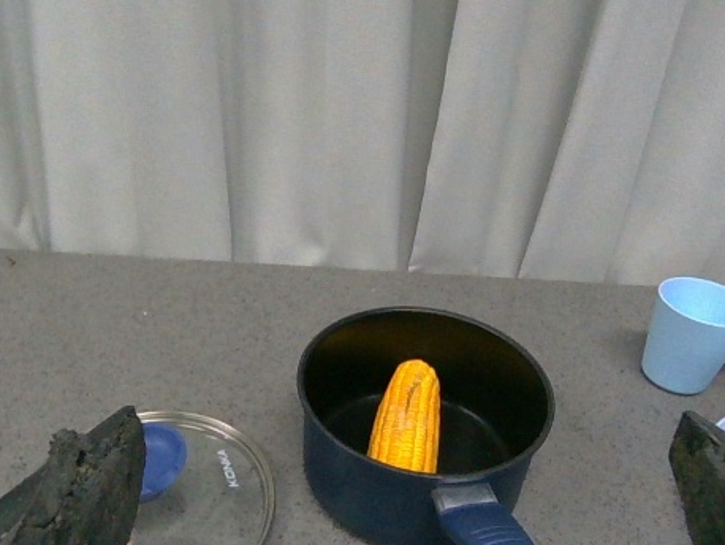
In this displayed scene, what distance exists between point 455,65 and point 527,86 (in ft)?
0.28

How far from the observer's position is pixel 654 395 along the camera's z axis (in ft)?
1.85

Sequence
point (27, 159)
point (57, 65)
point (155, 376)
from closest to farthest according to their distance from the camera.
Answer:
point (155, 376) → point (57, 65) → point (27, 159)

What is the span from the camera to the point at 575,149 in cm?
63.5

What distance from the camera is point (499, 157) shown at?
0.66 meters

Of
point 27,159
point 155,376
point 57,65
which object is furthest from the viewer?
point 27,159

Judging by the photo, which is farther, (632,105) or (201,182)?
(201,182)

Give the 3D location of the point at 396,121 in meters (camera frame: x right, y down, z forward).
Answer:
(0.033, -0.146, 0.625)

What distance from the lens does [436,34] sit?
602mm

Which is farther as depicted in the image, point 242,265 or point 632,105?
point 242,265

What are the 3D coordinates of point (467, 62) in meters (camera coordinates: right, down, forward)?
(0.095, -0.190, 0.590)

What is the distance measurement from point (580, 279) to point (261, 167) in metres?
0.38

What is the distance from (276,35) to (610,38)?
0.988 ft

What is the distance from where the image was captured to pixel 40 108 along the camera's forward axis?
624 millimetres

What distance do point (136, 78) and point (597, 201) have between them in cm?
47.8

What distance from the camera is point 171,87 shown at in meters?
0.61

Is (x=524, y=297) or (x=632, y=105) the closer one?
(x=632, y=105)

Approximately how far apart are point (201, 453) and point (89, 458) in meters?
0.40

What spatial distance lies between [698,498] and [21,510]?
90mm

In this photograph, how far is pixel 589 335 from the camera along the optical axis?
25.11 inches

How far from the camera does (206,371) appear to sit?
0.54 meters

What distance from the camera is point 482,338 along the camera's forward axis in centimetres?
47.6

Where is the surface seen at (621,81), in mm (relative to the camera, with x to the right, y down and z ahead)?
(239, -176, 602)
